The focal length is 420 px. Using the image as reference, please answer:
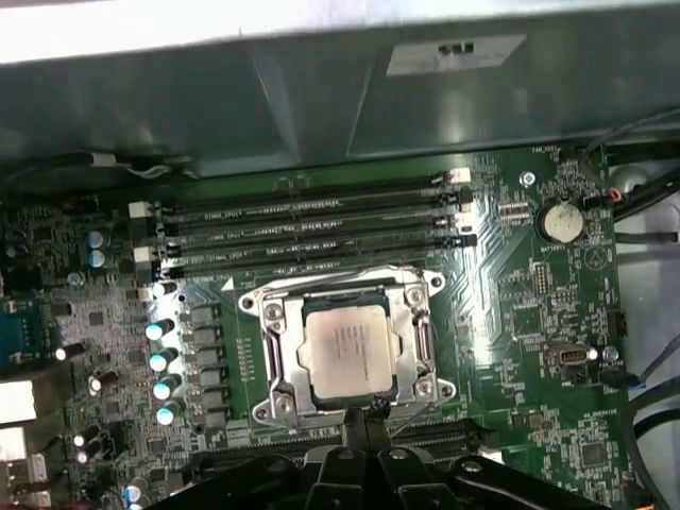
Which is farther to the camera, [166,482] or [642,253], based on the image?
[642,253]

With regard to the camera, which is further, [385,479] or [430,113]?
[430,113]

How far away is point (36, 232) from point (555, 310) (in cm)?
26.5

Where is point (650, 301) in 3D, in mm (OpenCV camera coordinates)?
(176, 23, 235)

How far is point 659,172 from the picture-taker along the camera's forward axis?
0.233 meters

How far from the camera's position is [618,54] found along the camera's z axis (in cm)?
11.1

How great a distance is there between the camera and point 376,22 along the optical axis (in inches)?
2.38

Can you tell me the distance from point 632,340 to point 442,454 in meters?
0.127

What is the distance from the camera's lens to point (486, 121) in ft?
0.544

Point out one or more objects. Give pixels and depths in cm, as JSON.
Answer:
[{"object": "motherboard socket", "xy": [274, 352], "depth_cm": 20.7}, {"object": "cpu", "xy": [351, 354], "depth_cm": 20.5}]

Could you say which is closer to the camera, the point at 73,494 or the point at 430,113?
the point at 430,113

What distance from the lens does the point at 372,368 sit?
8.11 inches

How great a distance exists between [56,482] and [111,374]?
56mm

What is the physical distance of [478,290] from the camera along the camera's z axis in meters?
0.215

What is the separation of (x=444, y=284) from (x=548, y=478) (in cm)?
11.8

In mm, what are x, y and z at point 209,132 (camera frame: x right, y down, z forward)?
(-45, -45, 146)

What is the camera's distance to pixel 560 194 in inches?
8.47

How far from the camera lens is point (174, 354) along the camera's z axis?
0.688ft
